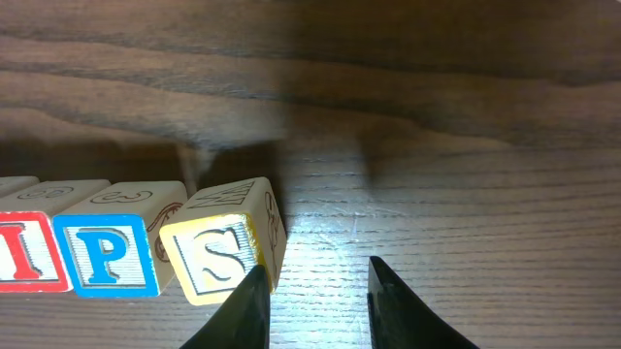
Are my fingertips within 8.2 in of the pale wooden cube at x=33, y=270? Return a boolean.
true
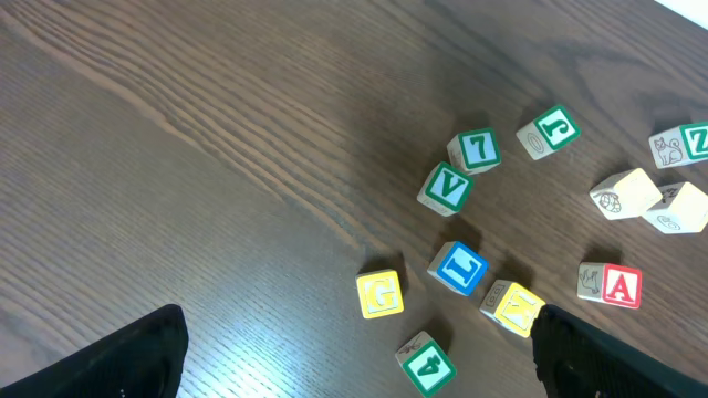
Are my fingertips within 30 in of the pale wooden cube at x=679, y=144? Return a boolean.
true
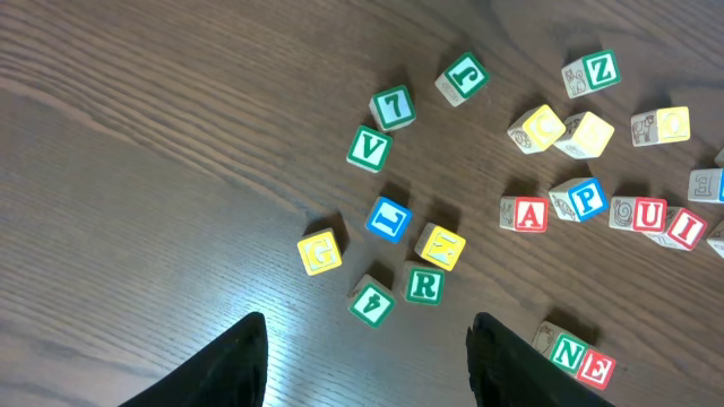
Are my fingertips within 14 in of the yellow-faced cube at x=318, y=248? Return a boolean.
true
